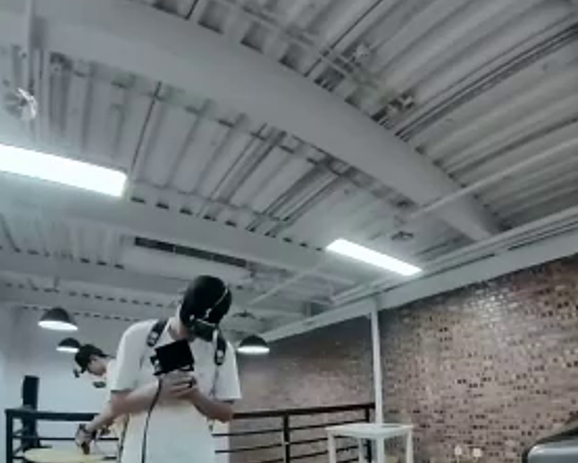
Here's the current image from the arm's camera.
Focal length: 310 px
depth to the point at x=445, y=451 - 2.91 meters
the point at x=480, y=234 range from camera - 3.00 meters
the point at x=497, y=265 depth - 3.26 meters
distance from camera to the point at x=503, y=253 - 3.25 meters
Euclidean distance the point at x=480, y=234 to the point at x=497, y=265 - 0.63 meters
